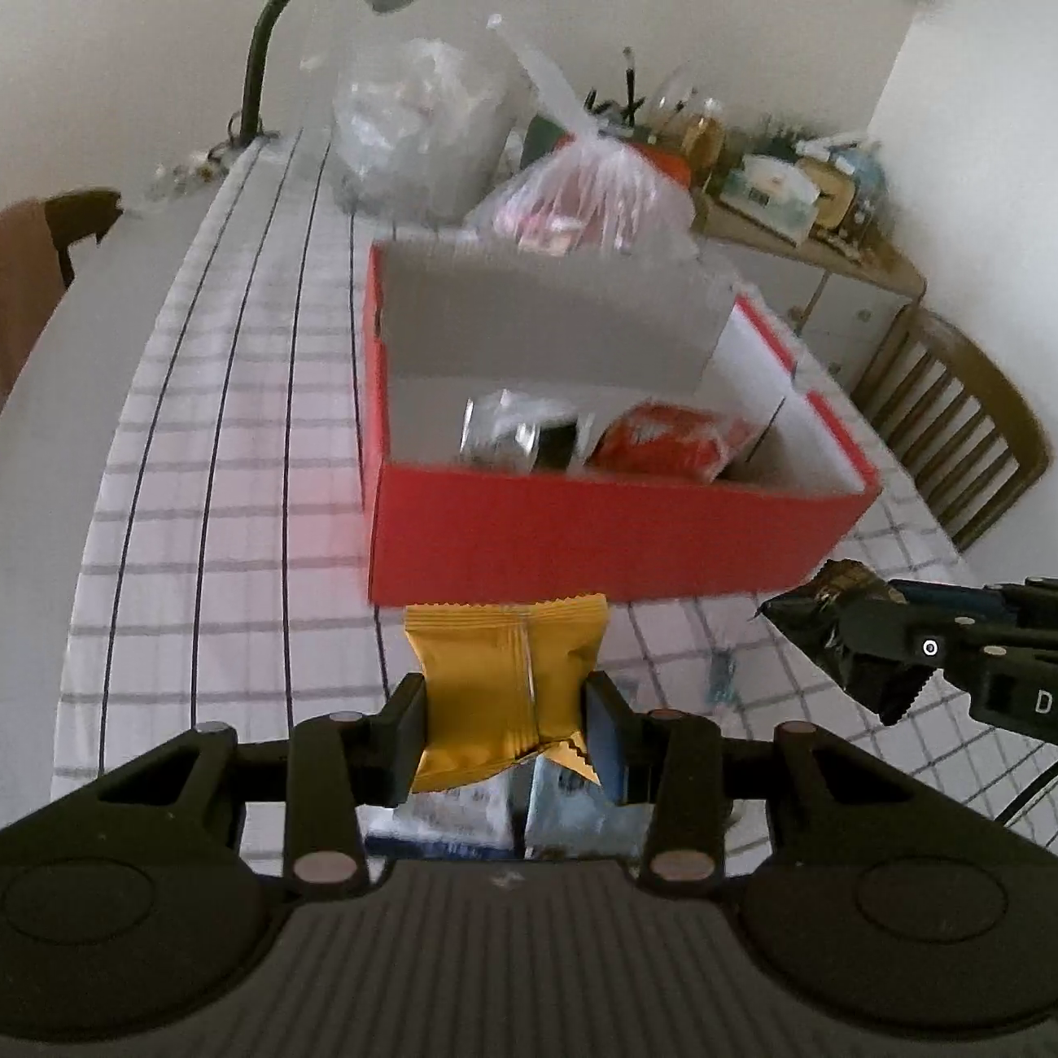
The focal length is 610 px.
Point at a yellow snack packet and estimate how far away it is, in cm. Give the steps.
Pixel: (504, 674)
Edge pixels: (505, 606), (513, 763)
Size in pixels = sqrt((513 - 505)^2 + (763 - 606)^2) = 157 px
Physical size ≈ 3.7 cm
Distance = focal length * physical size / size in pixels = 610 * 3.7 / 157 = 14.4 cm
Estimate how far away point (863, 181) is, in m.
0.911
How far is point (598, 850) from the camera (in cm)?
21.8
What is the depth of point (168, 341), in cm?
40.4
